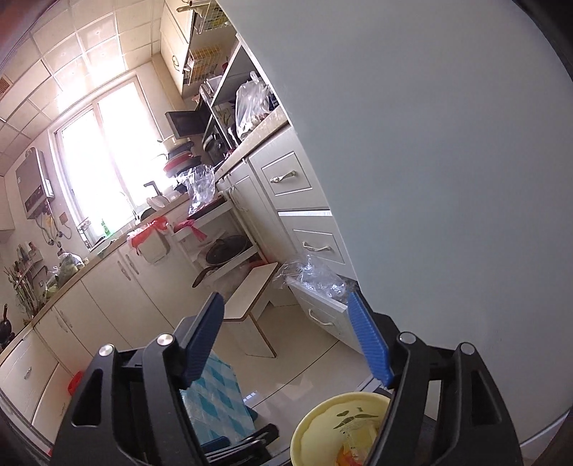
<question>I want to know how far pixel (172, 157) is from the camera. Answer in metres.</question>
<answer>approximately 1.368 meters</answer>
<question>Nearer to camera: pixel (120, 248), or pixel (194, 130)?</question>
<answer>pixel (120, 248)</answer>
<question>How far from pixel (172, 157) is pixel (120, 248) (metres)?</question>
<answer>approximately 0.743 meters</answer>
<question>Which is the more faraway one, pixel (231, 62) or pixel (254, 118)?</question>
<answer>pixel (231, 62)</answer>
